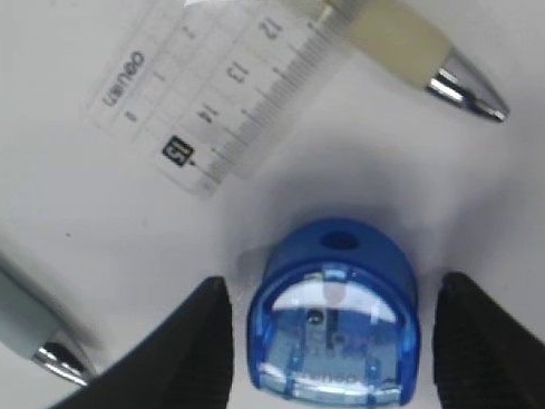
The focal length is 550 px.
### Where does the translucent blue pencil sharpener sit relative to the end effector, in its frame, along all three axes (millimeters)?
1 millimetre to the right; 1 millimetre down; 10 millimetres back

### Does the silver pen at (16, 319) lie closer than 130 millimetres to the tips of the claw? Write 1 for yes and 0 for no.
1

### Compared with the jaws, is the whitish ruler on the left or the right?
left

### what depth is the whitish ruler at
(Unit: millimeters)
98 millimetres

